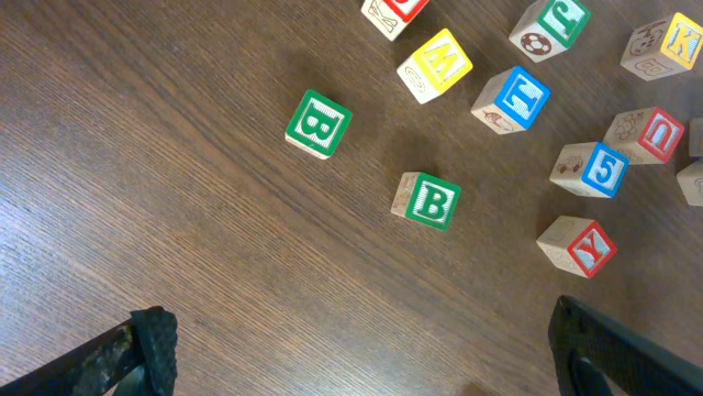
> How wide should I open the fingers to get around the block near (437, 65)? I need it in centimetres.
3.9 cm
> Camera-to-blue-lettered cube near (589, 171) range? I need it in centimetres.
23.8 cm
